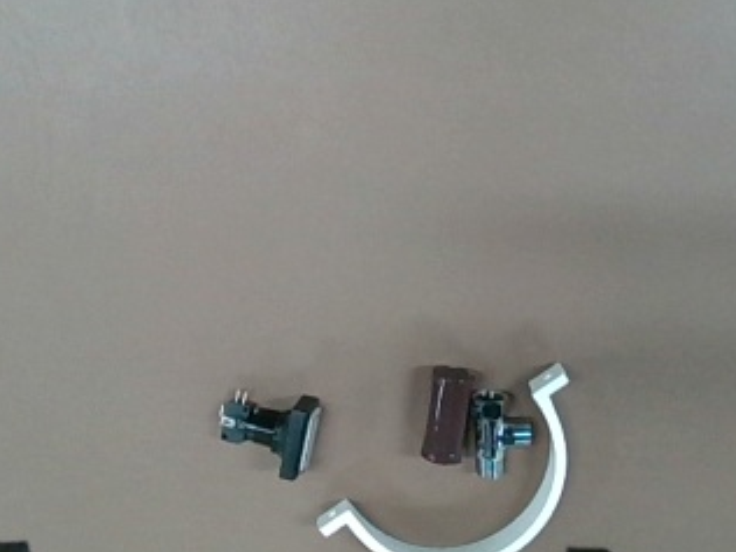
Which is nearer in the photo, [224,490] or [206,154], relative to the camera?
[206,154]

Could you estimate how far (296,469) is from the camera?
60.8 cm

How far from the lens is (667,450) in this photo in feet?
2.079

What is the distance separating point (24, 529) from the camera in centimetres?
64.3

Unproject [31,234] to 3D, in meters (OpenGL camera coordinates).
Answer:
(-0.225, 0.028, -0.600)

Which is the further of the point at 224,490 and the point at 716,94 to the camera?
the point at 224,490

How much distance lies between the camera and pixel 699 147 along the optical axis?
1.940ft

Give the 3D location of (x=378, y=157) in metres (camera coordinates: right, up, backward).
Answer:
(0.007, 0.078, -0.591)

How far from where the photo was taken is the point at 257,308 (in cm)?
61.1

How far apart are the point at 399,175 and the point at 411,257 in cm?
5.5

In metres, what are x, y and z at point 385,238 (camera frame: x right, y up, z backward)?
(0.011, 0.025, -0.602)

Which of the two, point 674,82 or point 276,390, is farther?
point 276,390

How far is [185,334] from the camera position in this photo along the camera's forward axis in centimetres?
61.5

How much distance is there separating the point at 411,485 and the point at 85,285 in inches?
10.40

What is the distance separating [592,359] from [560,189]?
0.392 ft

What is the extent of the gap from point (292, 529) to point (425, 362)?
0.155 metres

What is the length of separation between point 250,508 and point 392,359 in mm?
148

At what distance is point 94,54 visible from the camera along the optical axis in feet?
1.890

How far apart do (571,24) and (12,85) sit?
0.363 metres

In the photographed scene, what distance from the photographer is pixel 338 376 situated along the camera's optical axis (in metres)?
0.621

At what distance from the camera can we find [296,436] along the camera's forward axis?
23.86 inches
